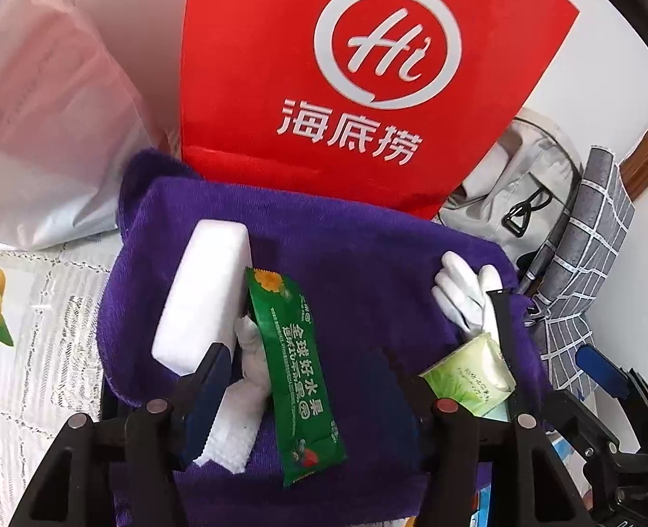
Estimate depth: the spot at [185, 205]. A rough figure will do. Spell it out.
one hundred seventy-three millimetres

I want to know how far the spot at [317, 110] is from the camera. A rough figure will do. Spell it out.
one hundred fifty-eight millimetres

I'd like the distance from the camera to the spot at [287, 205]. A rough figure will do. Spell it out.
one hundred ninety-nine millimetres

